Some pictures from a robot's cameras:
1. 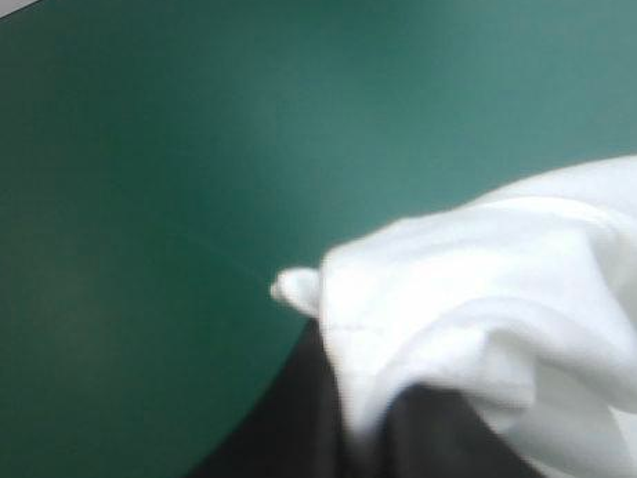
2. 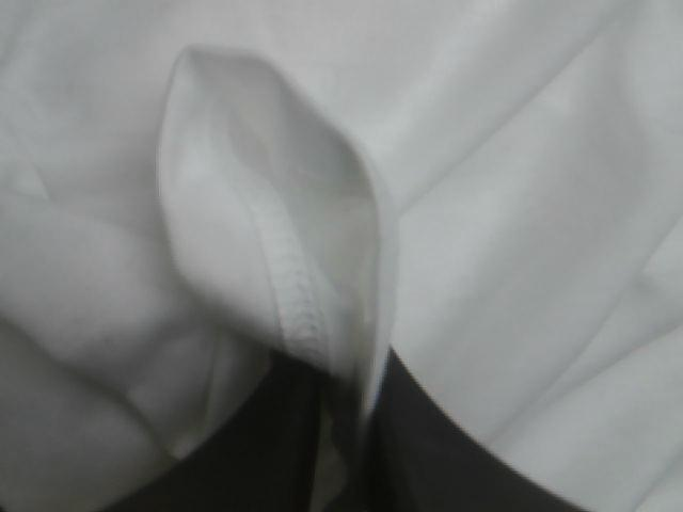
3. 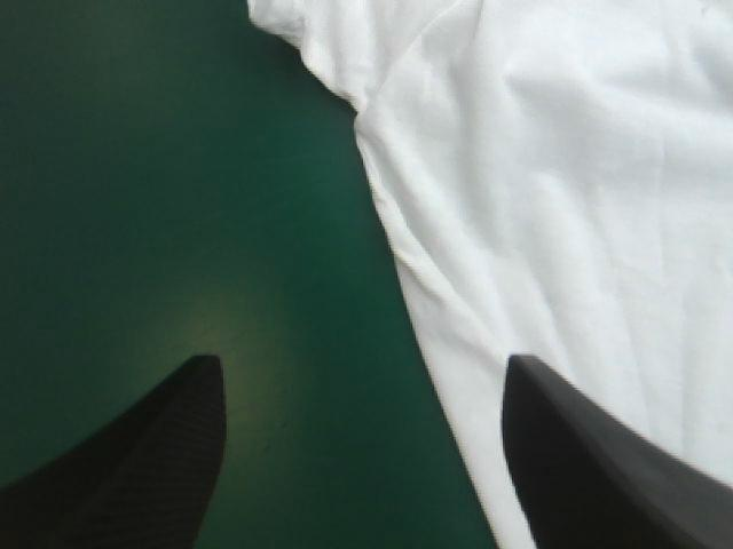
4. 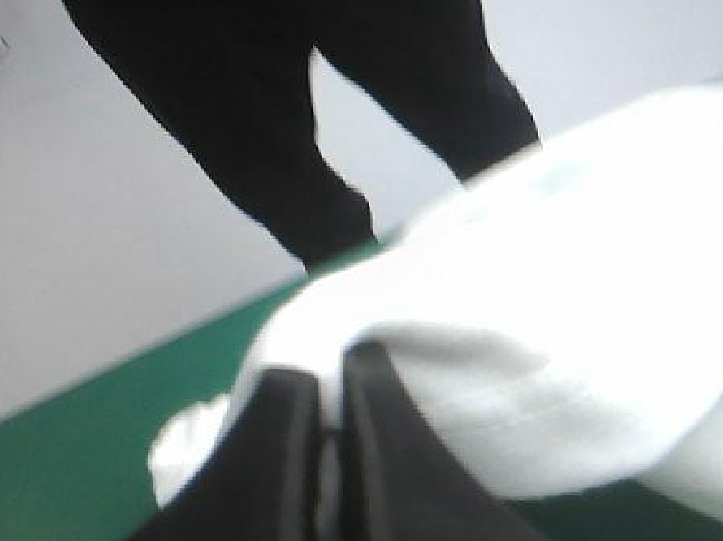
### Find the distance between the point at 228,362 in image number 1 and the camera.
Roughly 404 mm from the viewpoint.

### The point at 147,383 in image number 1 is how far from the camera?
Roughly 411 mm from the viewpoint.

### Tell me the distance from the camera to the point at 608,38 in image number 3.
That's 237 mm.

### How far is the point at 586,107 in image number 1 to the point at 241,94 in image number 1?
Best guess: 225 mm.

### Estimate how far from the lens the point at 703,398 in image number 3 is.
Maybe 234 mm.

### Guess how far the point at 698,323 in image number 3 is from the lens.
The depth is 237 mm.

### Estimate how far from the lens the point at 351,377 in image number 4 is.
Approximately 104 mm.

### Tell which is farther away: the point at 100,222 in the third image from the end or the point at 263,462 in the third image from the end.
The point at 100,222 in the third image from the end is further away.

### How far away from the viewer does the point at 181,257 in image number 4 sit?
Somewhere near 1707 mm.

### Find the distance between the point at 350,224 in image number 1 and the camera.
415 mm.

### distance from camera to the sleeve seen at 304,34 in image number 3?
The camera is 256 mm from the sleeve seen at 304,34 in image number 3.

